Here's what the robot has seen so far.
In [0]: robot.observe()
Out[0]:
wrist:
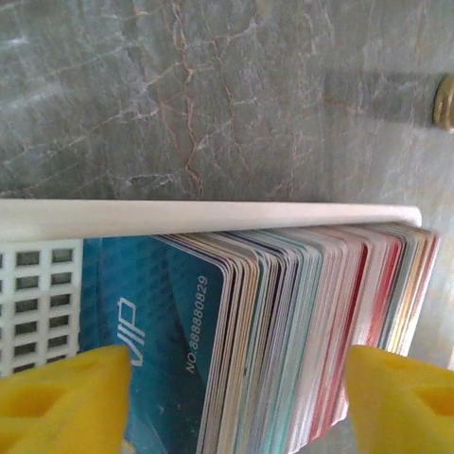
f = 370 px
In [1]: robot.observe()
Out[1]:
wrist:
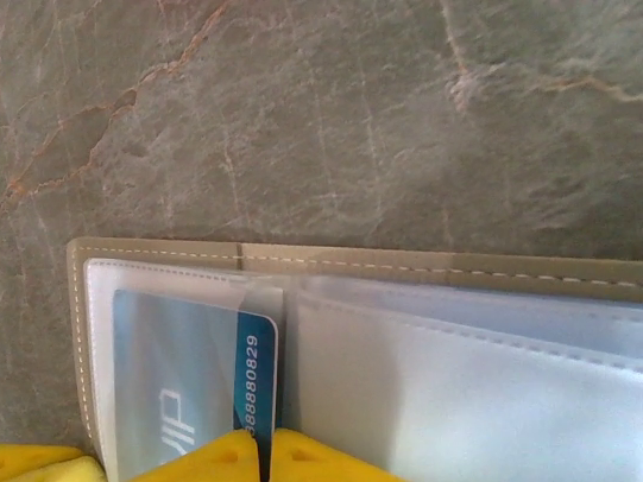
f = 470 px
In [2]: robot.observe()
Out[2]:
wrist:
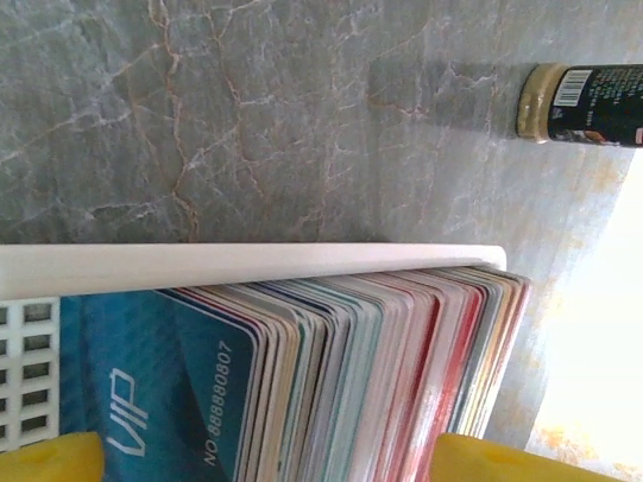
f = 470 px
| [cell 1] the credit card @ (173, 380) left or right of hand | left |
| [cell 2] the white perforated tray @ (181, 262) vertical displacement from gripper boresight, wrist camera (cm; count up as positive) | 4.0 |
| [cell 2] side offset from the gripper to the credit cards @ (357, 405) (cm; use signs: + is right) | 2.1 |
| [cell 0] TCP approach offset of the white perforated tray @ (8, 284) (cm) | 1.7 |
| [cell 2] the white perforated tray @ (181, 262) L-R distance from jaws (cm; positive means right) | -1.5 |
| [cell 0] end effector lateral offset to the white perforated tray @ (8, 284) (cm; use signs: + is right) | -6.6 |
